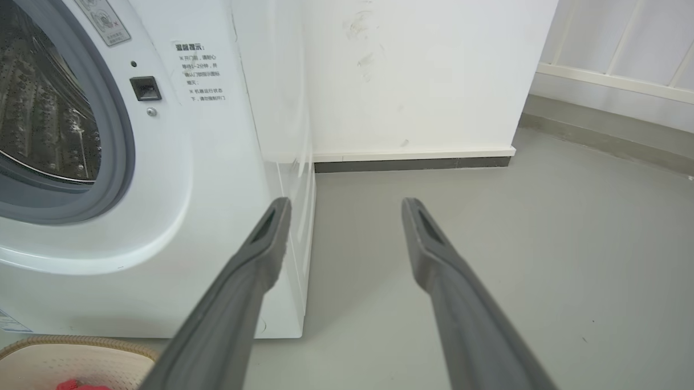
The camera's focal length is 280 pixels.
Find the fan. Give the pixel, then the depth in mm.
Fan not visible
Point to a dark skirting, then give the depth in mm.
(412, 165), 1017 millimetres
